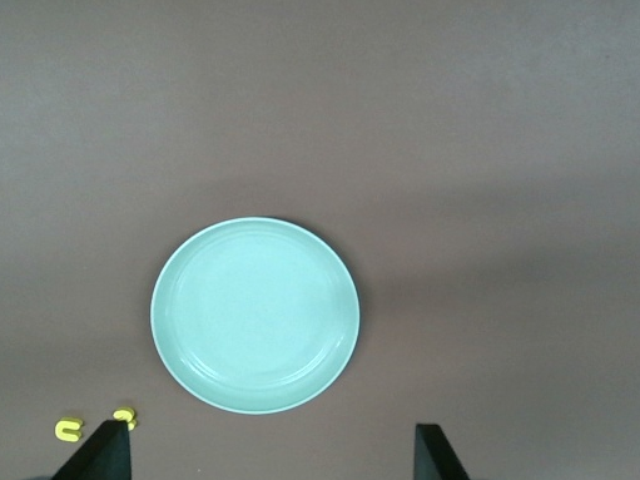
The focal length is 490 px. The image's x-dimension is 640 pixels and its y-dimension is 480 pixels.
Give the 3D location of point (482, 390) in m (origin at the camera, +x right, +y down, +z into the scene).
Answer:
(0.174, 0.161, 0.514)

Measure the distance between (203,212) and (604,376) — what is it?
455 mm

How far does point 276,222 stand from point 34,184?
0.755 feet

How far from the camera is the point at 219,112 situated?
0.44 m

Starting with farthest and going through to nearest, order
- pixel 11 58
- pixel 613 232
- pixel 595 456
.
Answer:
pixel 595 456, pixel 613 232, pixel 11 58

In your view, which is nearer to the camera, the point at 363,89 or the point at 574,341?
the point at 363,89

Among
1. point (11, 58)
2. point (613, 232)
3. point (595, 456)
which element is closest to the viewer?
point (11, 58)

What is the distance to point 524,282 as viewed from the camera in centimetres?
49.4

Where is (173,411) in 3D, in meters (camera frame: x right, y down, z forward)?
(-0.154, 0.181, 0.499)

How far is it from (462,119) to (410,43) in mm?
85

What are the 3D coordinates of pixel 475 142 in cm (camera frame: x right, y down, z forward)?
(14.7, -9.2, 46.4)

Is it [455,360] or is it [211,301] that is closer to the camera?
[211,301]

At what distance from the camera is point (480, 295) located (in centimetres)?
49.4

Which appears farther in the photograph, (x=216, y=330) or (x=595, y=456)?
(x=595, y=456)

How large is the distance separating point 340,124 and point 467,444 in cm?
36.8

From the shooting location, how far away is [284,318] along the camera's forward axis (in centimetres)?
48.1

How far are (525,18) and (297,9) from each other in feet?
0.68

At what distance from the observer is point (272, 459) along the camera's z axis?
0.52 metres

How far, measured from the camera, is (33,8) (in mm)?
418

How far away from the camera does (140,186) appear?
45.2cm

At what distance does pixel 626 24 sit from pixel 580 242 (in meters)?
0.20

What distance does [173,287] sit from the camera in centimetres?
46.1

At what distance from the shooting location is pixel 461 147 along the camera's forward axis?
0.46 meters
